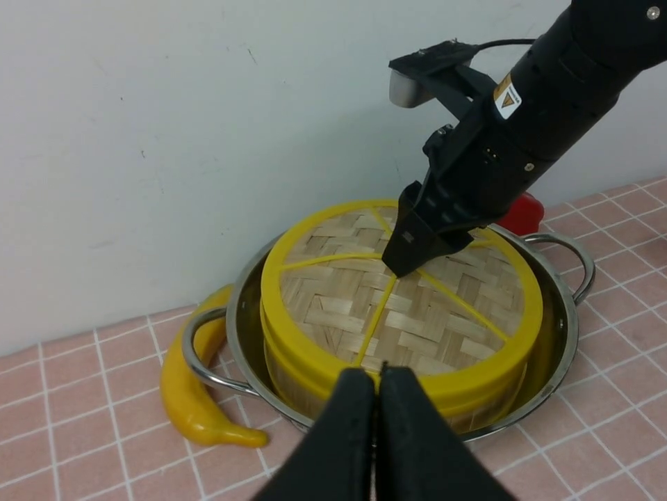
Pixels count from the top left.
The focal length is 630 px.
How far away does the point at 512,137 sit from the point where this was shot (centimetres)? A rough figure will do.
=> 34 centimetres
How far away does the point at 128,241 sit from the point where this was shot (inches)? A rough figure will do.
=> 21 inches
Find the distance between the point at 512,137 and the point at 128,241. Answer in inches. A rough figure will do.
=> 13 inches
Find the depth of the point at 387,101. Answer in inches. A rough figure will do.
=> 22 inches
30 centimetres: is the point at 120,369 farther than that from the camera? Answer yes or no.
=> yes
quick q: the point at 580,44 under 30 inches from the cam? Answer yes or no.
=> yes
